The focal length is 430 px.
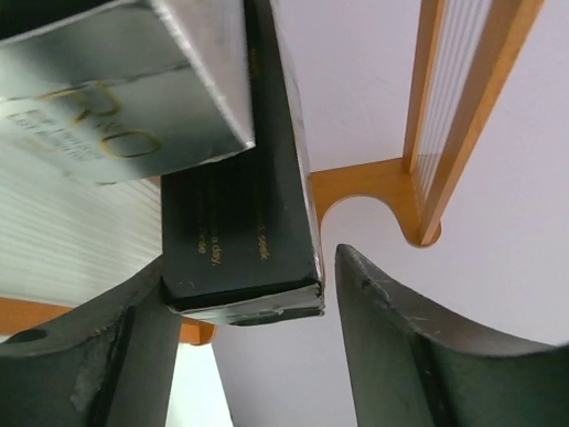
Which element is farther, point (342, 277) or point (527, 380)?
point (342, 277)

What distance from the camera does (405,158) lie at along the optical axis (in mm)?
488

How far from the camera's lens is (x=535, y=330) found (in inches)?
24.20

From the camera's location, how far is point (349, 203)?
1.924ft

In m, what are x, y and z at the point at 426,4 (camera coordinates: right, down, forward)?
(0.089, -0.132, 0.270)

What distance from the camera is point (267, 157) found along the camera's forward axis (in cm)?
10.6

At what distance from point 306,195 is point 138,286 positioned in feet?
0.151

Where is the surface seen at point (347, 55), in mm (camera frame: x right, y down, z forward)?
(77, -194, 526)

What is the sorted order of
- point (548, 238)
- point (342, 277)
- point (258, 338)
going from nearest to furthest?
point (342, 277)
point (548, 238)
point (258, 338)

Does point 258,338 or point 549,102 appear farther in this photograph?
point 258,338

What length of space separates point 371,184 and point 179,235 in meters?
0.425

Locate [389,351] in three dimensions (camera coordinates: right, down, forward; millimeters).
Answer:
(21, 27, 87)

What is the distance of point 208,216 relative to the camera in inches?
4.23

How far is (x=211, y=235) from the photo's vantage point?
0.106 m

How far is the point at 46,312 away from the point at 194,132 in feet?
0.781

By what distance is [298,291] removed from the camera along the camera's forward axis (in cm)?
10.3

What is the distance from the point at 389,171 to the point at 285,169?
426mm

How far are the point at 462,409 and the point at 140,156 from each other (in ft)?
0.222

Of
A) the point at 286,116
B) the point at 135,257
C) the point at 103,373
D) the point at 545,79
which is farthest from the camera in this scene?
the point at 545,79

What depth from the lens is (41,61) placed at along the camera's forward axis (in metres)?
0.054

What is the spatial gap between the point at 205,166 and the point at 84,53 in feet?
0.184

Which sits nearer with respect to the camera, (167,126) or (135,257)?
(167,126)

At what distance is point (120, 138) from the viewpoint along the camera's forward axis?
0.074 meters
